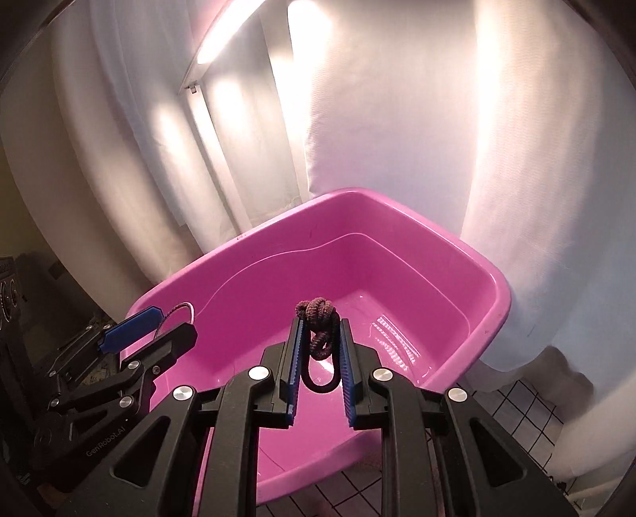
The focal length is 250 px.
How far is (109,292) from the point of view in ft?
1.444

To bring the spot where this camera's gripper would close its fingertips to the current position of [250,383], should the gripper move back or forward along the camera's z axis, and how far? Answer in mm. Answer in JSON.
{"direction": "back", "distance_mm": 59}

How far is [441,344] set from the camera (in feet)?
0.899

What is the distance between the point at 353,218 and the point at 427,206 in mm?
101

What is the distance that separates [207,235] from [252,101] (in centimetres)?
28.2

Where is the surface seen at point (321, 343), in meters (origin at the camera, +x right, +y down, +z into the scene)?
(0.001, 0.034, 0.112)

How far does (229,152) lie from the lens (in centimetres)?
40.3

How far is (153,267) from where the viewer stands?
16.98 inches

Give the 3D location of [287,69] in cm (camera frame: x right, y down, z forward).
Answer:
(-4.5, -28.8, 26.1)

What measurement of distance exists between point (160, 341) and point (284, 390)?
91 millimetres

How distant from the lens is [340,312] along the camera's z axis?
15.57 inches

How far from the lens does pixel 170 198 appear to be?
42.8 centimetres

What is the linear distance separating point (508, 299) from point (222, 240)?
0.514m

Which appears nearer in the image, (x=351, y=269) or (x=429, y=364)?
(x=429, y=364)

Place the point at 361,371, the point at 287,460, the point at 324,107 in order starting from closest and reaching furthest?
the point at 361,371 < the point at 324,107 < the point at 287,460

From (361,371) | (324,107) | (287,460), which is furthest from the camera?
(287,460)

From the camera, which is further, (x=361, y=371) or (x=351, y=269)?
(x=351, y=269)

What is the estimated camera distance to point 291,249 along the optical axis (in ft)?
1.041

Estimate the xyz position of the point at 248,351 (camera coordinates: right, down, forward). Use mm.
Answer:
(-115, 130, 370)

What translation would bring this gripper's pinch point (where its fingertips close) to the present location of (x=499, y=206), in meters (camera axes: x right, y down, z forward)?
(0.139, -0.087, 0.020)

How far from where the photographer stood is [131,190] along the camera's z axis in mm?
353

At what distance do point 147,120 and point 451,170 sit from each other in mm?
463

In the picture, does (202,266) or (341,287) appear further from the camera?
(341,287)

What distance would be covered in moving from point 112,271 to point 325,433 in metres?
0.560

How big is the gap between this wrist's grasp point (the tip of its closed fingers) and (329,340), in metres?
0.017

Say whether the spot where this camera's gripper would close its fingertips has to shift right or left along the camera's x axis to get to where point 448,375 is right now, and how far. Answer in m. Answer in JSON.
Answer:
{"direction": "right", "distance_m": 0.080}

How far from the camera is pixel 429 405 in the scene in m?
0.064
